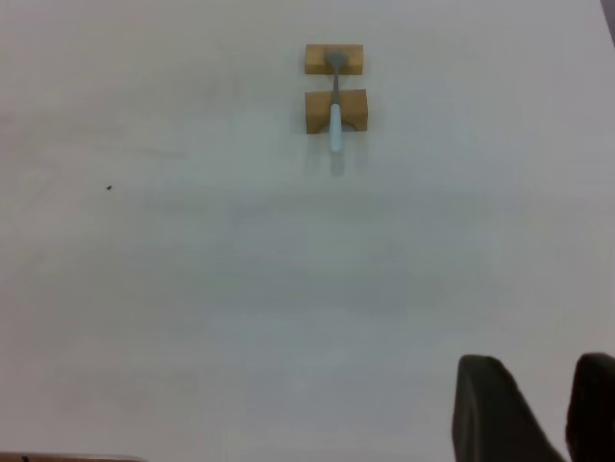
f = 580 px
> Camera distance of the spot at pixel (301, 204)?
About 54.9 centimeters.
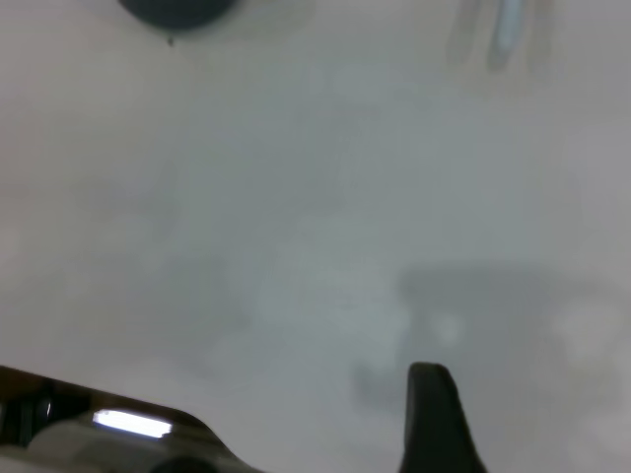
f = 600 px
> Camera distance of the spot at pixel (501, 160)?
About 39.0 centimeters.
